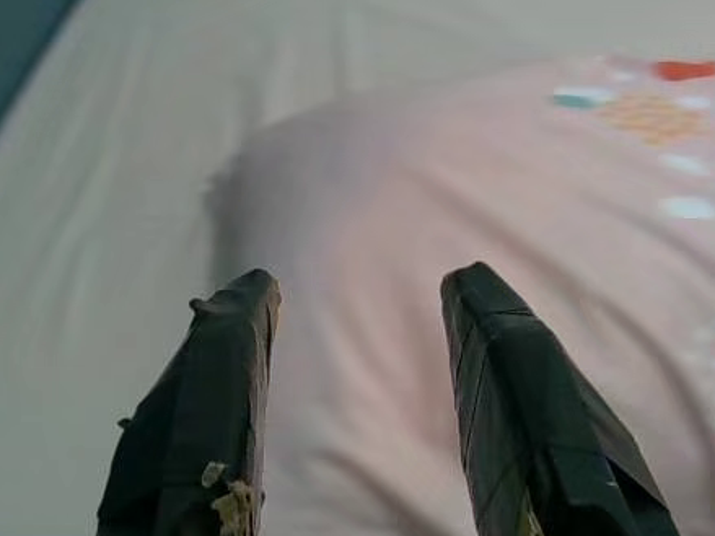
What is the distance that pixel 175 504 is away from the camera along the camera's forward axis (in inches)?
2.46

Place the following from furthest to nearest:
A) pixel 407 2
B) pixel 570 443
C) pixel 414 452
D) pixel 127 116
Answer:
pixel 407 2 → pixel 127 116 → pixel 414 452 → pixel 570 443

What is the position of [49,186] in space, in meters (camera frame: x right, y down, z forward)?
(-0.300, -0.078, 0.624)

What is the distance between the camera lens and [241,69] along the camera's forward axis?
75.1 centimetres

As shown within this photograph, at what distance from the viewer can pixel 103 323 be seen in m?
0.513

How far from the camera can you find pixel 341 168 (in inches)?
15.98

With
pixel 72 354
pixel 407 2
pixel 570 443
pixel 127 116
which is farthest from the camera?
pixel 407 2

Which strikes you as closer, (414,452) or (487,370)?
(487,370)

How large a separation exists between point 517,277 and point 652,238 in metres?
0.070

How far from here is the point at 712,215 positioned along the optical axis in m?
0.349

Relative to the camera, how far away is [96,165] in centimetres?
64.4

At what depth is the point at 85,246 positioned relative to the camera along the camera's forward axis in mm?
568

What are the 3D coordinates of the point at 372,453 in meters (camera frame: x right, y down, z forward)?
(0.006, 0.083, 0.310)

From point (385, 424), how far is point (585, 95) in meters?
0.244

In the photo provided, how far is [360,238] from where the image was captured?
1.166ft

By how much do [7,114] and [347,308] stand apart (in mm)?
565

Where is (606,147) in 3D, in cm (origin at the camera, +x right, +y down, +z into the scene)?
(13.7, -6.7, 38.2)

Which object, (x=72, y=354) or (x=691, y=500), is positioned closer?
(x=691, y=500)

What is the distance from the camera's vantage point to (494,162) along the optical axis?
1.247ft

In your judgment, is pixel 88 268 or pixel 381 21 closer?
pixel 88 268

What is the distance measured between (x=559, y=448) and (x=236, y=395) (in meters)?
0.033

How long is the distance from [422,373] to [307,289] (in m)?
0.074

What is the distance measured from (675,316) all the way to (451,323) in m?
0.254
